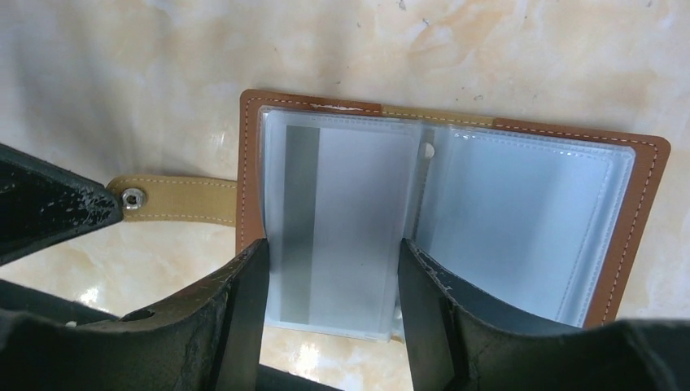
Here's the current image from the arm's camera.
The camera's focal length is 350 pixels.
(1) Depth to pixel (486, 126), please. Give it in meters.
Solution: 0.137 meters.
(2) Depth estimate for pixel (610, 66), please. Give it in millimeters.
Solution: 130 millimeters.
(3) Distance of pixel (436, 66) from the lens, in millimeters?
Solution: 138 millimeters.
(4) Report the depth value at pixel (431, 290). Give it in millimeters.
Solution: 93 millimeters.
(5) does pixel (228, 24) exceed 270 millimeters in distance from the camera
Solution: No.
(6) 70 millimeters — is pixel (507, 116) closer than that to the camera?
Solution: No.
